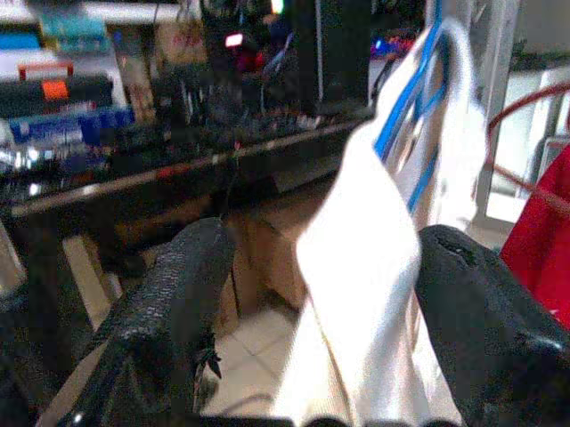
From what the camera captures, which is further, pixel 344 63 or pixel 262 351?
pixel 262 351

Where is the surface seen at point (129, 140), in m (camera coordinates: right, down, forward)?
(-0.324, -0.153, 0.742)

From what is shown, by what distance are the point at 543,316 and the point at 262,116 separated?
2.755 ft

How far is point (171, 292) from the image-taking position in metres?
0.064

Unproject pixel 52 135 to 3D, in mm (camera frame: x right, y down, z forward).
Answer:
(-555, -188, 853)

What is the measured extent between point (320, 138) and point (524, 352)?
0.801 m

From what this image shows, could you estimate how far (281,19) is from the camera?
0.900 m

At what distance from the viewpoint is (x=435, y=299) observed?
3.29 inches

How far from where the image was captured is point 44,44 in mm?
962

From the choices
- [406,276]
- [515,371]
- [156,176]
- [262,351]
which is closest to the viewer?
[515,371]

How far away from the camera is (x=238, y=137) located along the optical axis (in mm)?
776

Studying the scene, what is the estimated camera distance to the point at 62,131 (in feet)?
2.828

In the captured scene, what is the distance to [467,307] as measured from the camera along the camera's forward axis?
73 millimetres

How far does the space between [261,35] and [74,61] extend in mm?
521

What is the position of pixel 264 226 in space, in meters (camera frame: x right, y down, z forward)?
(-0.067, 0.033, 1.039)

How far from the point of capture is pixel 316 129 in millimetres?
826

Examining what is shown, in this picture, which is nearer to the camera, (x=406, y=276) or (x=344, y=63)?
(x=406, y=276)

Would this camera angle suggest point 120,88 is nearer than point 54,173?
No

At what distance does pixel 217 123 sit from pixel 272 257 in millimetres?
407

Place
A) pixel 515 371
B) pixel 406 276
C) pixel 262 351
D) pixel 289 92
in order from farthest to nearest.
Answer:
pixel 262 351 → pixel 289 92 → pixel 406 276 → pixel 515 371

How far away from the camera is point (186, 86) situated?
0.885m

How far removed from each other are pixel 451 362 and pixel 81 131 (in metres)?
0.996
